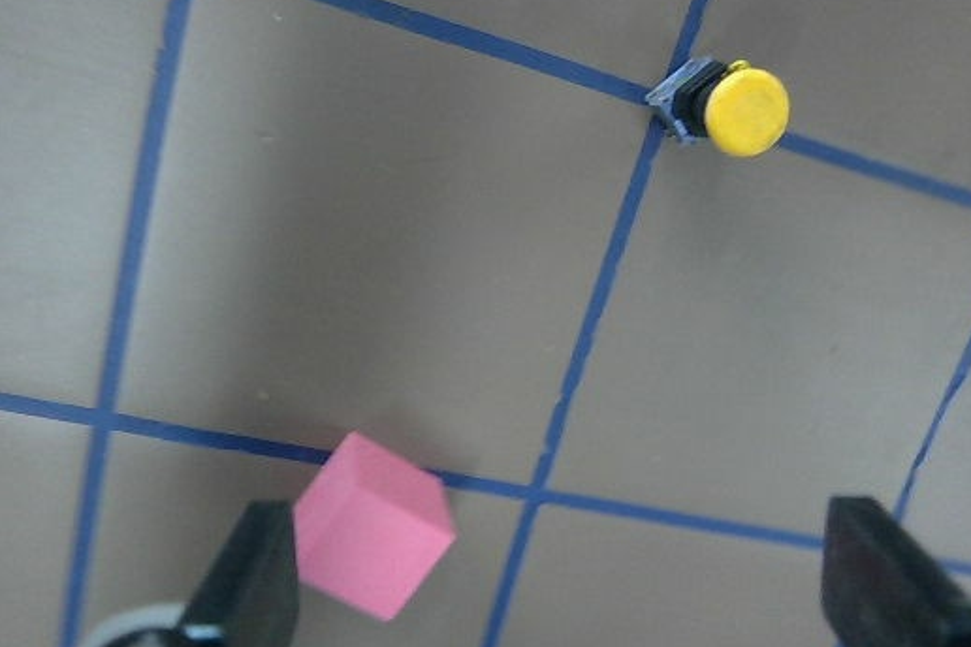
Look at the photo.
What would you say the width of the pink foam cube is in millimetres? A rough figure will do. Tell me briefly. About 80 mm, judging by the image.
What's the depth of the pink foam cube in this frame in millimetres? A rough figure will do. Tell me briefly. About 435 mm.
